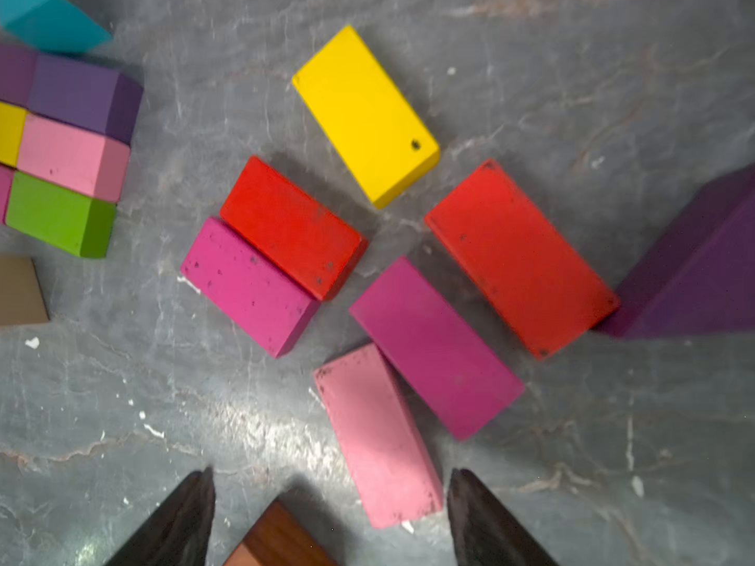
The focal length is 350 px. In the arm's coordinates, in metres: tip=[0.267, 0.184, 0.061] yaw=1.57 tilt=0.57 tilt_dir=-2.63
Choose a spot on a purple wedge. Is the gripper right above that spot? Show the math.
Purple wedge: at (729, 268)
Spot straight below the gripper: (366, 432)
Offset right in the image: about 0.099 m
Offset up in the image: about 0.055 m
Image right, in the arm's axes = (cos(yaw), sin(yaw)) = (cos(1.57), sin(1.57)) = (0.001, 1.000)
Image up, in the arm's axes = (-sin(yaw), cos(yaw)) = (-1.000, 0.001)
Move = offset right * image right + offset up * image up = 0.099 * (0.001, 1.000) + 0.055 * (-1.000, 0.001) = (-0.055, 0.099) m
Target = tip + move = (0.267, 0.184) + (-0.055, 0.099) = (0.212, 0.283) m
Distance to move = sqrt((-0.055)^2 + 0.099^2) = 0.113 m
Lined up (within 0.02 m)? 0.113 >= 0.02, so no
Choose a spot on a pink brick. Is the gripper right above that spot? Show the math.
Pink brick: at (377, 436)
Spot straight below the gripper: (366, 432)
Offset right in the image: about 0.004 m
Offset up in the image: about -0.001 m
Image right, in the arm's axes = (cos(yaw), sin(yaw)) = (cos(1.57), sin(1.57)) = (0.001, 1.000)
Image up, in the arm's axes = (-sin(yaw), cos(yaw)) = (-1.000, 0.001)
Move = offset right * image right + offset up * image up = 0.004 * (0.001, 1.000) + (-0.001) * (-1.000, 0.001) = (0.001, 0.004) m
Target = tip + move = (0.267, 0.184) + (0.001, 0.004) = (0.268, 0.188) m
Distance to move = sqrt(0.001^2 + 0.004^2) = 0.004 m
Lined up (within 0.02 m)? 0.004 < 0.02, so yes
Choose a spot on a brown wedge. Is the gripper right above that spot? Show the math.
Brown wedge: at (274, 562)
Spot straight below the gripper: (366, 432)
Offset right in the image: about -0.035 m
Offset up in the image: about -0.047 m
Image right, in the arm's axes = (cos(yaw), sin(yaw)) = (cos(1.57), sin(1.57)) = (0.001, 1.000)
Image up, in the arm's axes = (-sin(yaw), cos(yaw)) = (-1.000, 0.001)
Move = offset right * image right + offset up * image up = -0.035 * (0.001, 1.000) + (-0.047) * (-1.000, 0.001) = (0.047, -0.035) m
Target = tip + move = (0.267, 0.184) + (0.047, -0.035) = (0.314, 0.149) m
Distance to move = sqrt(0.047^2 + (-0.035)^2) = 0.059 m
Lined up (within 0.02 m)? 0.059 >= 0.02, so no
